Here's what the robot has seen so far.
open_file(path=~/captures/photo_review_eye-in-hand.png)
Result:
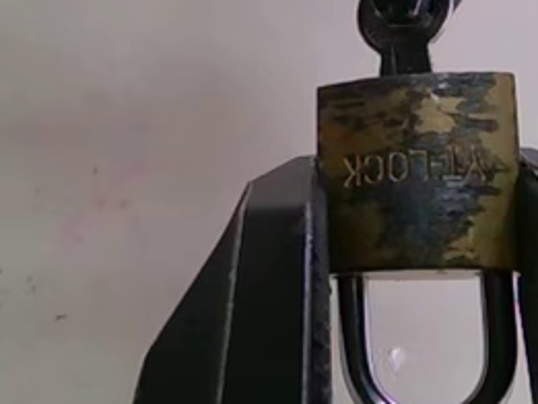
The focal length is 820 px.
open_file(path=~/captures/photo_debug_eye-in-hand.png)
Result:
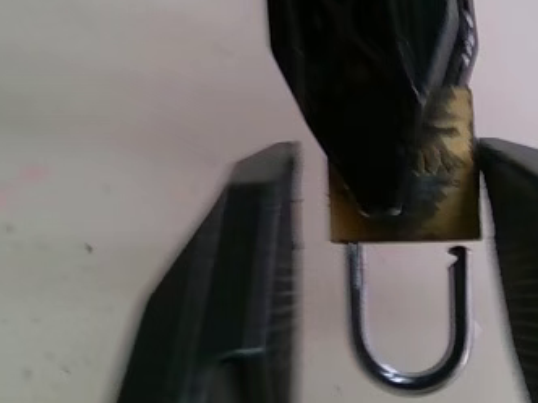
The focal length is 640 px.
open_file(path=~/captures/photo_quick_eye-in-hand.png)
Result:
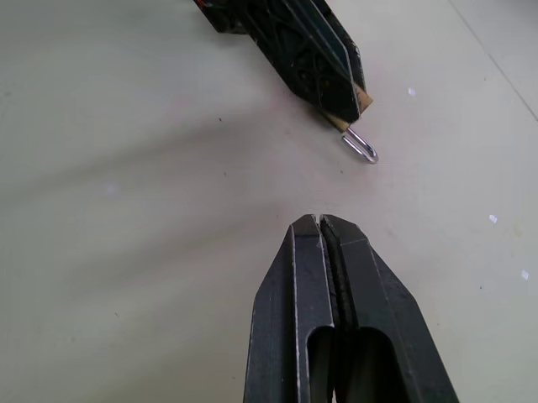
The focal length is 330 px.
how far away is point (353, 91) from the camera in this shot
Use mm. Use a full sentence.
Relative to the camera, point (353, 91) sits at a depth of 146 mm.
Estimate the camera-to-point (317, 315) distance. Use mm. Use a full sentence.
Point (317, 315) sits 60 mm from the camera.
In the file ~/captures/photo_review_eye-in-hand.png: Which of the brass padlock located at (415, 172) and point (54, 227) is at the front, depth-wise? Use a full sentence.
Comparing the brass padlock located at (415, 172) with point (54, 227), the nearer to the camera is the brass padlock located at (415, 172).
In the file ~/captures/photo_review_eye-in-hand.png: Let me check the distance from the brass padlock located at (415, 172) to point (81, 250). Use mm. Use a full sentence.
Point (81, 250) lies at a distance from the brass padlock located at (415, 172) of about 84 mm.
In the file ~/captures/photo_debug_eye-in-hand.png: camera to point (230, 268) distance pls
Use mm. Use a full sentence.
The z-distance from the camera to point (230, 268) is 69 mm.
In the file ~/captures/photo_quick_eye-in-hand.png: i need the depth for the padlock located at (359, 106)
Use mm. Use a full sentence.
From where the picture was taken, the padlock located at (359, 106) is about 153 mm away.
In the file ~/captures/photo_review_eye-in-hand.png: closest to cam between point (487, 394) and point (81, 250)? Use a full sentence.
In the comparison between point (487, 394) and point (81, 250), the closer to the camera is point (487, 394).
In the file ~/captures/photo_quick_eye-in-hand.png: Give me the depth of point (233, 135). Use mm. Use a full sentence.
Along the camera's viewing axis, point (233, 135) is 157 mm out.
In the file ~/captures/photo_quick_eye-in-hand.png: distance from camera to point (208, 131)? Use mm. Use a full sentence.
From the lens, point (208, 131) is about 154 mm away.
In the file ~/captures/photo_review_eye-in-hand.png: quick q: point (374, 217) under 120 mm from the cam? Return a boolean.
true
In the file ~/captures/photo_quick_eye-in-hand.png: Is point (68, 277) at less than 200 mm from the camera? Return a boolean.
true
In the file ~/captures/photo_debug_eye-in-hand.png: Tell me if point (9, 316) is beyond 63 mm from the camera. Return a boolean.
true
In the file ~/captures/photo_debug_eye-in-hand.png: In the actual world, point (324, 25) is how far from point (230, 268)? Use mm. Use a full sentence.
distance from point (324, 25) to point (230, 268) is roughly 35 mm
